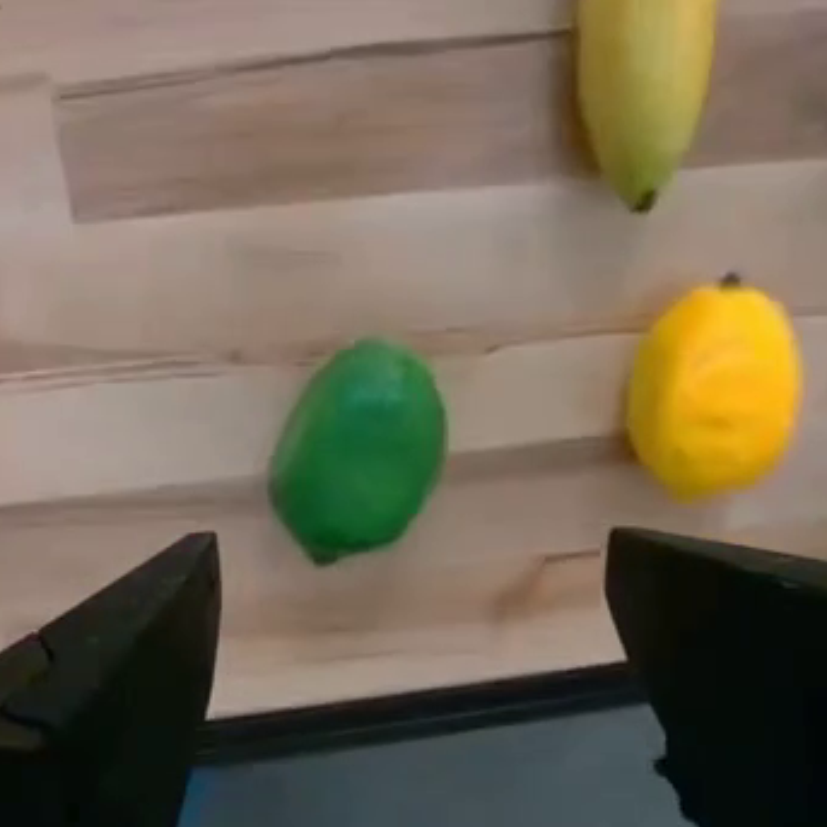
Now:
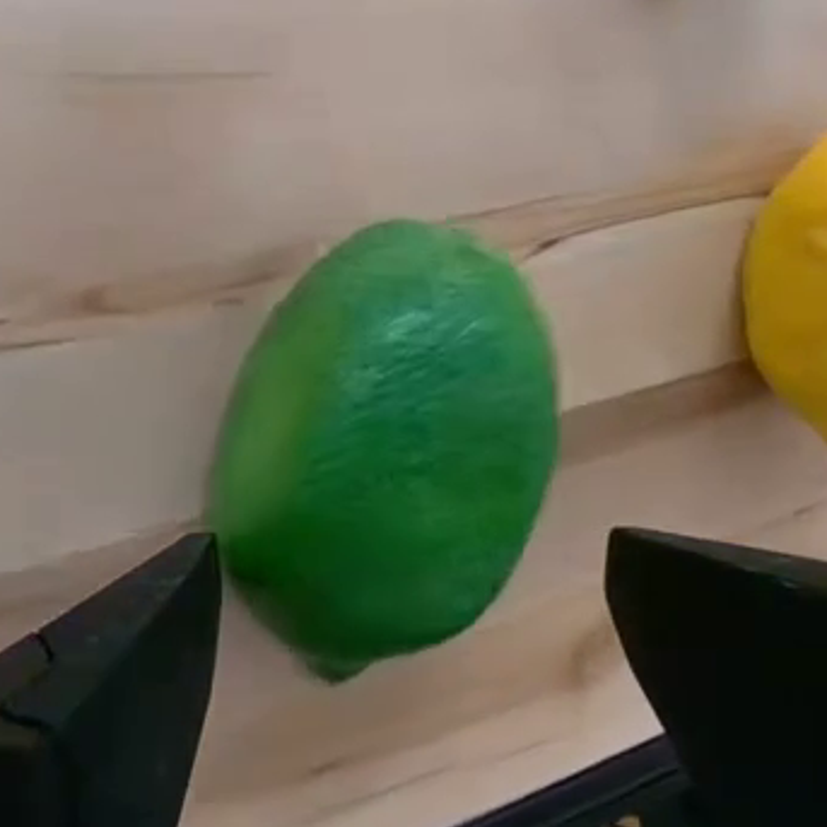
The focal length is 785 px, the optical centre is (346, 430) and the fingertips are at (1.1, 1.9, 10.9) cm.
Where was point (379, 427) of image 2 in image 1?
[344, 439]
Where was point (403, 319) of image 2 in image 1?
[361, 391]
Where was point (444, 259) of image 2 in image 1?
[388, 363]
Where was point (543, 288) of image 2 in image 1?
[486, 374]
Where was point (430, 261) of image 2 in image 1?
[379, 364]
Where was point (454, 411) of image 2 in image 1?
[381, 433]
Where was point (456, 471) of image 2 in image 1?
[379, 461]
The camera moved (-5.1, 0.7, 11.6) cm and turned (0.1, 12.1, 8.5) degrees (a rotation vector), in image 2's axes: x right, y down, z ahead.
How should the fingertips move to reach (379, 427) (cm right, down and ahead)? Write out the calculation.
In image 1: (344, 439)
Lens distortion: small
With the camera's turn undone = (344, 439) rotated by (-0.1, -12.1, -8.5) degrees = (178, 453)
Parallax in x = 178 - 379 = -201 px
Pixels from centre = 178 - 346 = -168 px
Depth = (focal length * move right - pixels from centre * move ahead) / parallax = (785 * (-5.1) - (-168) * 11.6) / (-201) = (-4003.5 - (-1948.8)) / (-201) = -2054.7 / (-201) = 10.2 cm
Right of the camera = (x - centre x) * depth / focal length = (379 - 346) * 10.2 / 785 = 0.4 cm
Down from the camera = (y - centre y) * depth / focal length = (427 - 430) * 10.2 / 785 = 0.0 cm
From the fingertips = (right, down, depth) - fingertips = (0.4, 0.0, 10.2) - (1.1, 1.9, 10.9) = (-0.7, -1.9, -0.7) cm
Is that point where the fingertips would close? no
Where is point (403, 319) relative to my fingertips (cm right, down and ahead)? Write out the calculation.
In image 1: (361, 391)
Lens distortion: small
With the camera's turn undone = (361, 391) rotated by (-0.1, -12.1, -8.5) degrees = (188, 402)
Parallax in x = 188 - 403 = -215 px
Pixels from centre = 188 - 346 = -158 px
Depth = (focal length * move right - pixels from centre * move ahead) / parallax = (785 * (-5.1) - (-158) * 11.6) / (-215) = (-4003.5 - (-1832.8)) / (-215) = -2170.7 / (-215) = 10.1 cm
Right of the camera = (x - centre x) * depth / focal length = (403 - 346) * 10.1 / 785 = 0.7 cm
Down from the camera = (y - centre y) * depth / focal length = (319 - 430) * 10.1 / 785 = -1.4 cm
From the fingertips = (right, down, depth) - fingertips = (0.7, -1.4, 10.1) - (1.1, 1.9, 10.9) = (-0.4, -3.3, -0.8) cm
Is that point where the fingertips would close? no
